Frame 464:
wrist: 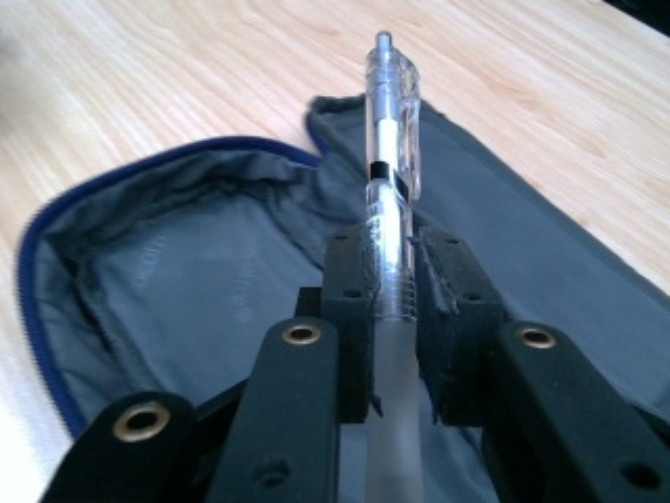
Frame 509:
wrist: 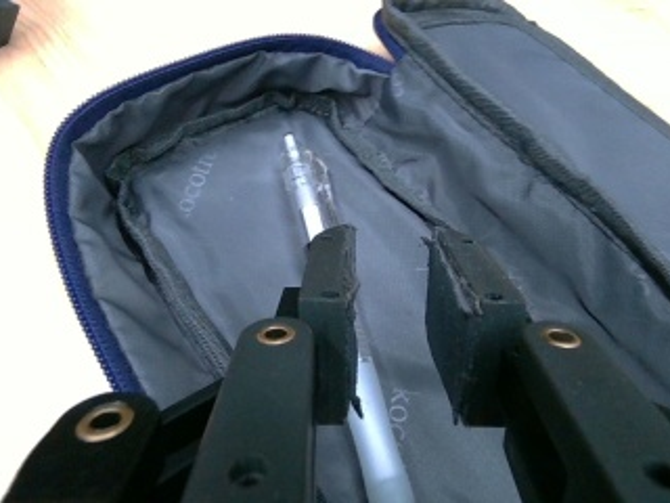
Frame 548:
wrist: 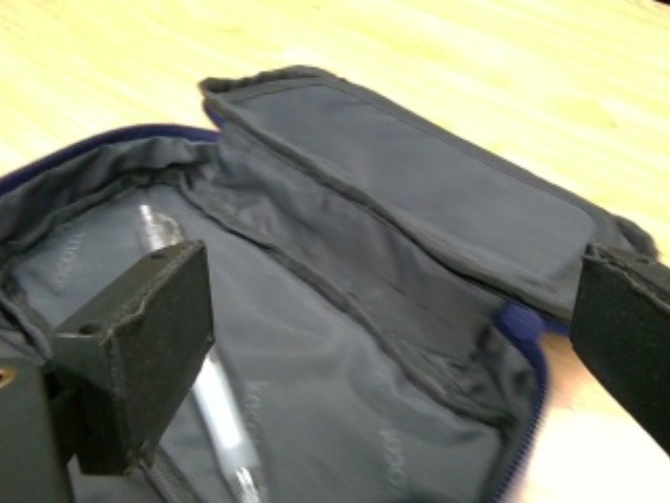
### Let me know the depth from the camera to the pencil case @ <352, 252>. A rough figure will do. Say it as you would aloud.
nineteen centimetres

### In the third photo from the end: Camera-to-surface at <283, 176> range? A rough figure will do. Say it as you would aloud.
twenty-two centimetres

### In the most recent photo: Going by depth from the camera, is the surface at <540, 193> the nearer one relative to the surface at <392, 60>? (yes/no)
yes

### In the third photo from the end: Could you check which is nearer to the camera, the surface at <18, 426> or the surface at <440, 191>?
the surface at <18, 426>

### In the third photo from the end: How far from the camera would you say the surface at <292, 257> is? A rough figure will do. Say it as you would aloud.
twenty-one centimetres

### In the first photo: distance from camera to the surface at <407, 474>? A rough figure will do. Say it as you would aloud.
eight centimetres

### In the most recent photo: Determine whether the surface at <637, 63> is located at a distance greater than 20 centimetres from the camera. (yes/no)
yes

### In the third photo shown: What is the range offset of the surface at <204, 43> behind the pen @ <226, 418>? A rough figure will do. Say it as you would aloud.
sixteen centimetres

